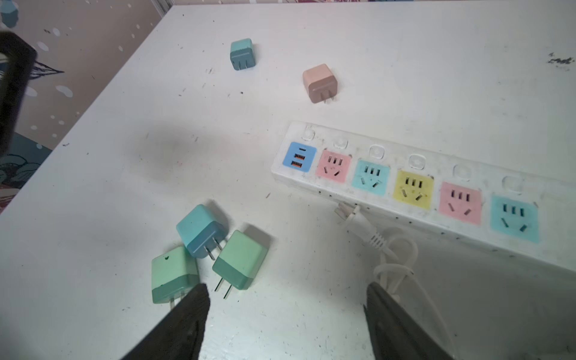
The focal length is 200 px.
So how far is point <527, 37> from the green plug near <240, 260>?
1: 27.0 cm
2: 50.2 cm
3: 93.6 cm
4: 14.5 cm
2

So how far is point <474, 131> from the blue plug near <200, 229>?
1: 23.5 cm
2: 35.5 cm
2

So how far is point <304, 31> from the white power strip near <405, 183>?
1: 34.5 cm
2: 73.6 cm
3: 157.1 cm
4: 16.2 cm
1

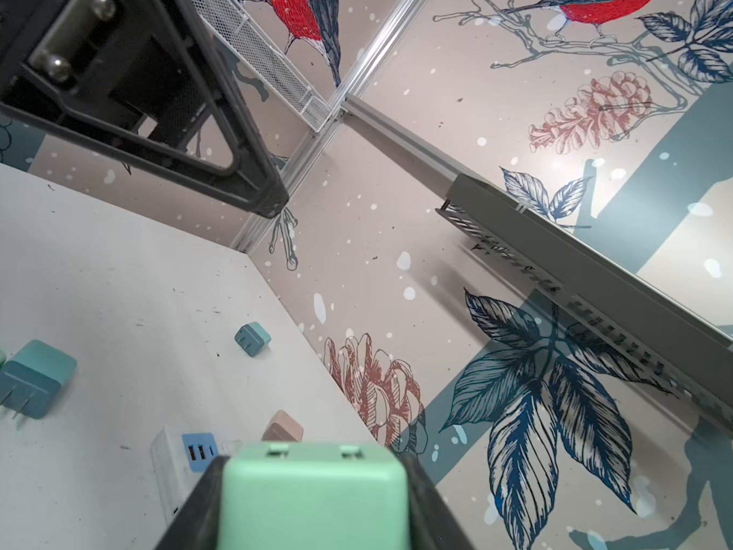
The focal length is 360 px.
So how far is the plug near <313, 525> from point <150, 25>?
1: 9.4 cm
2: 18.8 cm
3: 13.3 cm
3

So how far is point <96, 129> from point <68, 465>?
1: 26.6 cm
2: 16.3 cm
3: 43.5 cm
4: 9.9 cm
1

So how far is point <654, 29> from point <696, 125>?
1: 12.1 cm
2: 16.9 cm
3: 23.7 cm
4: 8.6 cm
2

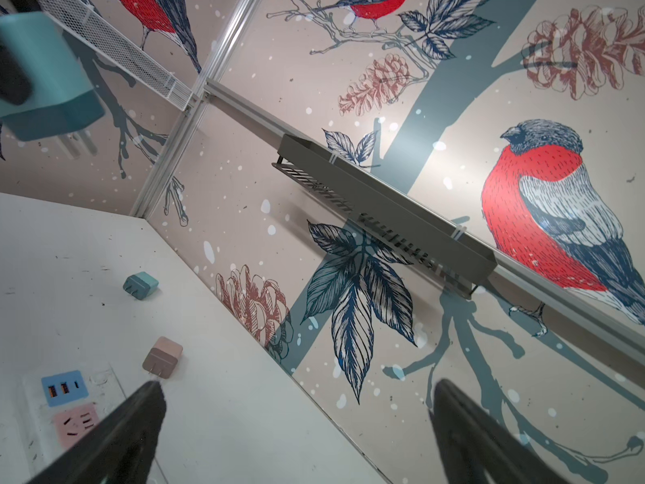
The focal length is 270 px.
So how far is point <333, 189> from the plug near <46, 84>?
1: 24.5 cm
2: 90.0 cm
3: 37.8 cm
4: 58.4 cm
3

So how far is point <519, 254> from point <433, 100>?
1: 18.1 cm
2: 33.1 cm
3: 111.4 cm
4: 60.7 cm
2

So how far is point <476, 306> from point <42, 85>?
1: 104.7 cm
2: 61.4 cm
2

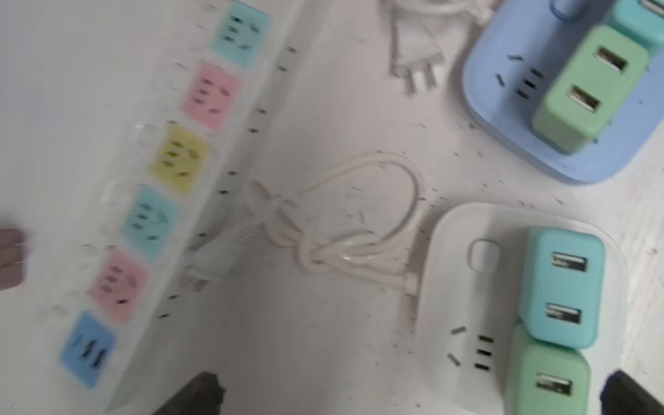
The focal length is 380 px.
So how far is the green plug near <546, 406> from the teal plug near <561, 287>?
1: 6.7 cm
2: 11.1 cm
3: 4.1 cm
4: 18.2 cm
3

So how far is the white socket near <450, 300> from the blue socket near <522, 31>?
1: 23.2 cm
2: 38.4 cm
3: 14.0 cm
3

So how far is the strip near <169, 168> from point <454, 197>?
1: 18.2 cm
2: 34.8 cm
1

